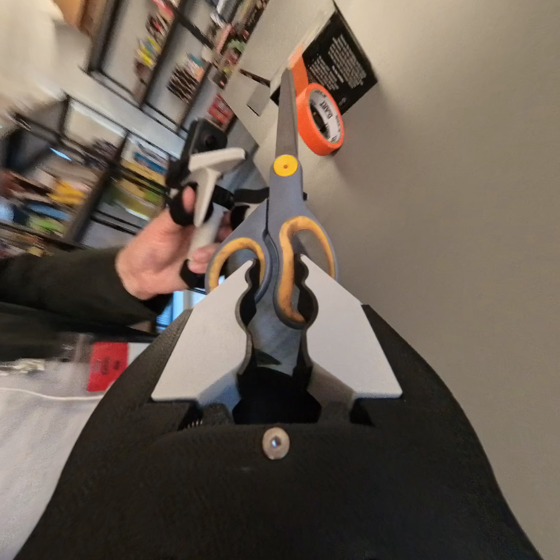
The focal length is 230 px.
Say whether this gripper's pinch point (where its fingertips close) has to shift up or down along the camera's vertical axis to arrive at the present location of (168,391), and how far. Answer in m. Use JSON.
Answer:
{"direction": "down", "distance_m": 0.044}

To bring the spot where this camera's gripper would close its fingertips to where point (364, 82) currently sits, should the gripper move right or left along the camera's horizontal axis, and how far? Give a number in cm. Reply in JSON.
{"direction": "right", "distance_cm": 13.4}

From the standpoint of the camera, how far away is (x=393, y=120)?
1.063ft

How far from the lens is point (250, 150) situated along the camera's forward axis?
2778mm

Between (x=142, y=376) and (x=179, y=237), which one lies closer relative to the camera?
(x=142, y=376)

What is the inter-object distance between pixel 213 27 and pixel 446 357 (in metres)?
4.729

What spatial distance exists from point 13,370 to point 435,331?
0.399m

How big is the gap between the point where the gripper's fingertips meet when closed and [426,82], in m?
0.341

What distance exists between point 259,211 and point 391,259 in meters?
0.186

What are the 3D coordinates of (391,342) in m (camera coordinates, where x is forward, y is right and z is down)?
(0.079, 0.037, 0.021)

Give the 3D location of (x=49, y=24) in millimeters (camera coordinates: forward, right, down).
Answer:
(2967, -2915, -3232)

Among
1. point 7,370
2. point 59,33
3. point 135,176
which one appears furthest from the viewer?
point 59,33

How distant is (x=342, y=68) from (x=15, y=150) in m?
2.892

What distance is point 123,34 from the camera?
317.7cm

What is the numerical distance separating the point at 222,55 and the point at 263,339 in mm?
2301

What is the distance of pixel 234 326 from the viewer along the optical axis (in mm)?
85

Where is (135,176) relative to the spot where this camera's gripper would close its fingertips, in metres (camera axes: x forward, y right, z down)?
(2.239, -1.473, -1.045)

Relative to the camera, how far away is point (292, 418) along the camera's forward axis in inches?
11.11

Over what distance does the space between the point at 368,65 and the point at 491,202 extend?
0.292 m

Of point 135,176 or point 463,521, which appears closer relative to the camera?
point 463,521

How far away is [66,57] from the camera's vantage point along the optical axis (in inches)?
125.41

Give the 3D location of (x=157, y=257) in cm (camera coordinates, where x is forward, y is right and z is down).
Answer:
(26.6, -13.8, -2.5)

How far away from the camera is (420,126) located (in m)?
0.290

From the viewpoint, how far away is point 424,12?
0.340 meters

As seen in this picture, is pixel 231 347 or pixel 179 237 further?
pixel 179 237

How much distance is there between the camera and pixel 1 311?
0.276 m

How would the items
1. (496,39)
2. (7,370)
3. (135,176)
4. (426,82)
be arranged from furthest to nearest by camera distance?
1. (135,176)
2. (426,82)
3. (496,39)
4. (7,370)
